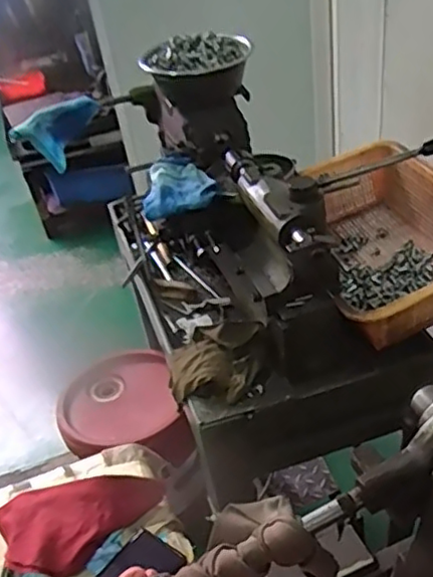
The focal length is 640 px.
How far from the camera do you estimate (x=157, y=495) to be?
77.4 cm

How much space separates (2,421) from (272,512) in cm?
167.2

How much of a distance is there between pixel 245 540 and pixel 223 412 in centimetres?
37.9

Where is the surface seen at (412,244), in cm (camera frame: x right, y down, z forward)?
(33.4, -7.2, 110.0)

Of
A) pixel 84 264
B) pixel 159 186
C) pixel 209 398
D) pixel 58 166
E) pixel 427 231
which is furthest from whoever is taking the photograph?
pixel 84 264

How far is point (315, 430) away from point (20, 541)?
0.415 metres

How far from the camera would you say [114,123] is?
264.5 centimetres

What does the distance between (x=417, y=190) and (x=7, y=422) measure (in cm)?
142.4

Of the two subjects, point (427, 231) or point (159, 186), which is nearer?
point (159, 186)

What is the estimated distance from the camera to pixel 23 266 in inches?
110.93

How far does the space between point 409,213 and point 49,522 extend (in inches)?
31.46

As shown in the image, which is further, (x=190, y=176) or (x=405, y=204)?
(x=405, y=204)

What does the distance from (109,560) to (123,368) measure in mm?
762

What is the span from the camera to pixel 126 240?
1290 millimetres

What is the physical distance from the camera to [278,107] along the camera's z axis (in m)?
2.180

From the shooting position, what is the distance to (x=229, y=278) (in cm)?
117.7

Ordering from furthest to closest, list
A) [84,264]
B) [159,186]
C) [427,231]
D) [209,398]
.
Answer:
[84,264] > [427,231] > [159,186] > [209,398]

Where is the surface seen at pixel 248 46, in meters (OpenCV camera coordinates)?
(0.054, -0.368, 1.083)

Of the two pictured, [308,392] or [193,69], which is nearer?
[308,392]

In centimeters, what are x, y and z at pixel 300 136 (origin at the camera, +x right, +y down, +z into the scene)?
(28.2, -48.8, 221.6)

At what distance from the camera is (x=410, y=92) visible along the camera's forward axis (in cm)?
133.9

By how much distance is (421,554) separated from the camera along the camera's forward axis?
509 millimetres

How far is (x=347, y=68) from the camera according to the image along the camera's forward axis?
1562mm
